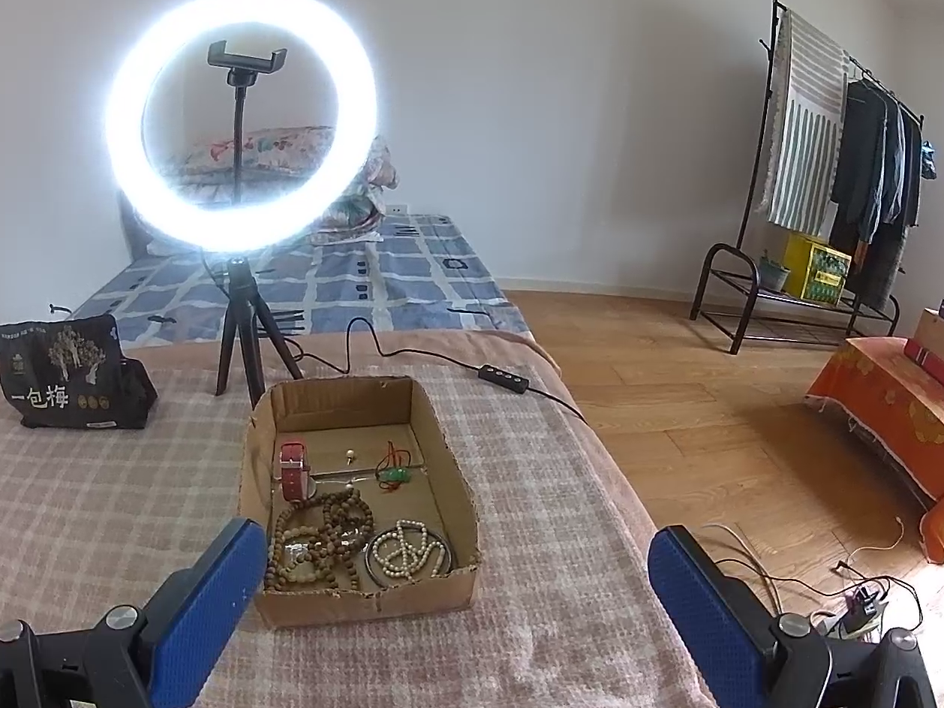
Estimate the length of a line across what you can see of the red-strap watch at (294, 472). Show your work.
Physical size ≈ 5.3 cm
Opposite edges: (292, 441), (297, 502)
Size in pixels = sqrt((297 - 292)^2 + (502 - 441)^2) = 61 px
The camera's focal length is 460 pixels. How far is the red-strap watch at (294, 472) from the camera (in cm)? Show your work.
Depth = focal length * physical size / size in pixels = 460 * 5.3 / 61 = 40.0 cm
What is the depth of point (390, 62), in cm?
135.2
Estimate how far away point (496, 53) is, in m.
1.382
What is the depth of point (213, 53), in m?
0.287
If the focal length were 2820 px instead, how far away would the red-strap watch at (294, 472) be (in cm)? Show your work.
Depth = focal length * physical size / size in pixels = 2820 * 5.3 / 61 = 245.0 cm
